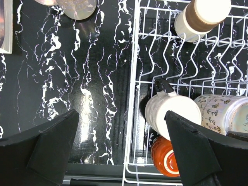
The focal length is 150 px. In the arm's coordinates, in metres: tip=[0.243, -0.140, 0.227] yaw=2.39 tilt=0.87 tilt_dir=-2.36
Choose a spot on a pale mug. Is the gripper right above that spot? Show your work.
Pale mug: pixel (221, 112)
Spot straight below the gripper: (119, 102)
Error right in the picture: about 0.165 m
Error up in the picture: about -0.008 m
Picture right, in the arm's axes = (cos(yaw), sin(yaw)) = (cos(2.39), sin(2.39)) = (-0.731, 0.683)
Picture up, in the arm's axes = (-sin(yaw), cos(yaw)) = (-0.683, -0.731)
Move = error right * picture right + error up * picture up = 0.165 * (-0.731, 0.683) + (-0.008) * (-0.683, -0.731) = (-0.115, 0.119) m
Target = tip + move = (0.243, -0.140) + (-0.115, 0.119) = (0.128, -0.021) m
Length of the move = sqrt((-0.115)^2 + 0.119^2) = 0.165 m
Lined up (within 0.02 m)? 0.165 >= 0.02, so no
